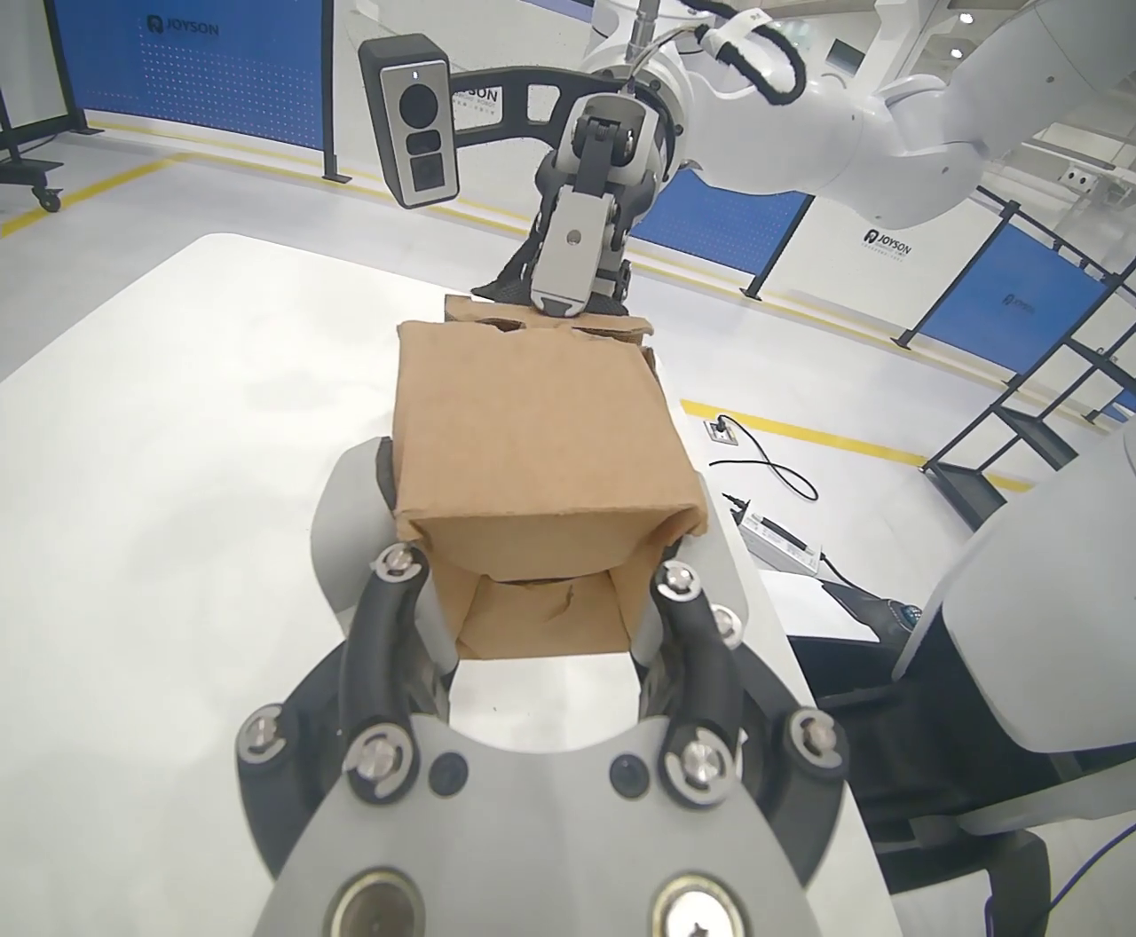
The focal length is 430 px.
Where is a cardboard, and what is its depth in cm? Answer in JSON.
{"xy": [546, 479], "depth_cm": 9.6}
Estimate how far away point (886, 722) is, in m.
0.563
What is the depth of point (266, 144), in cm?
236.8
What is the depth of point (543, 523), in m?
0.094
